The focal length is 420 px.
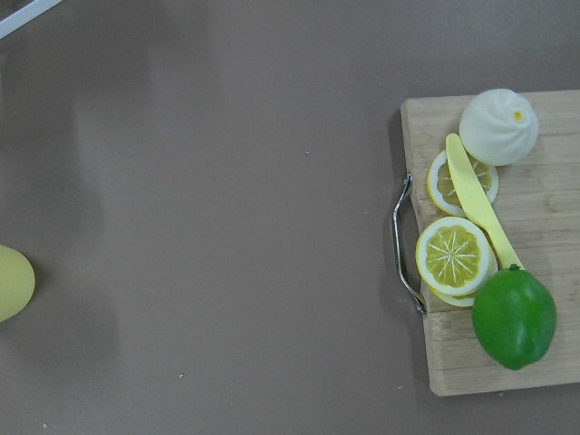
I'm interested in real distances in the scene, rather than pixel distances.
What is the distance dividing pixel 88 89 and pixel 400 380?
1.166ft

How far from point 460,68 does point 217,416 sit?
14.18 inches

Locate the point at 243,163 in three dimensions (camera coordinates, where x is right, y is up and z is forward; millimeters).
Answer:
(-39, 47, 355)

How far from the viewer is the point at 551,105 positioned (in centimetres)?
36.1

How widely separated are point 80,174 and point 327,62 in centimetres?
23.0

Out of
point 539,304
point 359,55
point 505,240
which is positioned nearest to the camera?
point 539,304

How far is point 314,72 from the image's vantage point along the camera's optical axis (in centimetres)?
36.6

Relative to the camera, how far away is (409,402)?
342mm

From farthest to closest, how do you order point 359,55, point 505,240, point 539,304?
1. point 359,55
2. point 505,240
3. point 539,304

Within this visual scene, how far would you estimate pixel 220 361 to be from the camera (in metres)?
0.338

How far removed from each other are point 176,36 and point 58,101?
0.372ft

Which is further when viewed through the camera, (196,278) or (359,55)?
(359,55)

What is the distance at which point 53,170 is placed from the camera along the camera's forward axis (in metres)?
0.347

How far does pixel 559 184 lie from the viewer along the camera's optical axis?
1.158ft

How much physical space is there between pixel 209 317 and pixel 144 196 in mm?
114

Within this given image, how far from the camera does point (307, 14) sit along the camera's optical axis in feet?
1.216

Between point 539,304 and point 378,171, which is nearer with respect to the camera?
point 539,304

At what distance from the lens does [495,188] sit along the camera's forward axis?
1.129 ft

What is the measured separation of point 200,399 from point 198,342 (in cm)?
4.4

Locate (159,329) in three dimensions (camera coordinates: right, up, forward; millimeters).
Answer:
(-105, -89, 338)

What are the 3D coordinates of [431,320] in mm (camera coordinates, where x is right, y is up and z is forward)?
(113, -80, 334)

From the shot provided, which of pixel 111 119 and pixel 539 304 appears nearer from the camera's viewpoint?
pixel 539 304

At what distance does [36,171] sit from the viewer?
0.346 metres
